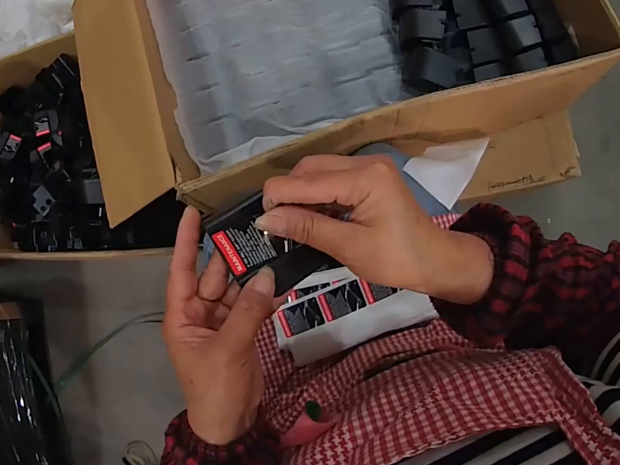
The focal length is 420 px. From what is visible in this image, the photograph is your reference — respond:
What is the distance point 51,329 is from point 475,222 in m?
1.065

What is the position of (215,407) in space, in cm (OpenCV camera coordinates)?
(-5.6, 11.6, 25.1)

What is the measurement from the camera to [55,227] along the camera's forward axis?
2.415 feet

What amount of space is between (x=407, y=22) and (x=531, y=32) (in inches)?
8.09

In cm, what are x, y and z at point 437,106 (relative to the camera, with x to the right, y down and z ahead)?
(15.9, -14.3, 46.8)

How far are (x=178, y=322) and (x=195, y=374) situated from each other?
0.036 meters

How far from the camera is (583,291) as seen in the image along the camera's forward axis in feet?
0.899

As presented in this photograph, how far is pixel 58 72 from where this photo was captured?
2.637 feet

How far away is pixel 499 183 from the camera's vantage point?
26.67 inches

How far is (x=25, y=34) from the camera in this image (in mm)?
834

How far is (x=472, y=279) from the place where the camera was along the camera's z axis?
0.838 ft

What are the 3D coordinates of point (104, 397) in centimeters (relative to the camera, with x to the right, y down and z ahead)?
(-50.2, 45.1, 93.0)

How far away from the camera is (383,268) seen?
24.7 cm

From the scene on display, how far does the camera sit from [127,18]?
0.478 meters

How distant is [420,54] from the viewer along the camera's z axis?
570mm
